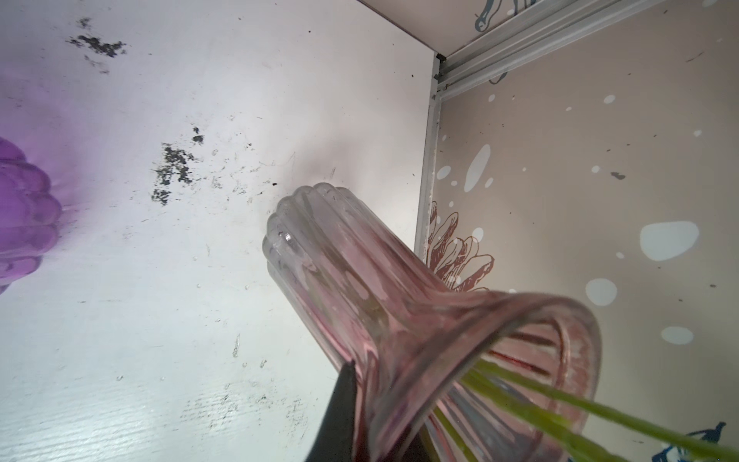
Query: Where along the depth axis is the surface at [550, 103], counting from the camera, in mm? Leave out the unit.
Result: 299
Query: Is the surface at [487, 201] further away from the camera than the surface at [84, 289]?
Result: Yes.
Query: Please determine whether the surface at [467, 155] is closer to the camera than the surface at [658, 142].
Result: No.
Query: What's the camera's distance to the surface at [256, 197], in mm? Leave out the unit.
Result: 255
Query: Say the depth of the surface at [218, 348]. Answer in mm. Leave out the unit.
Result: 244
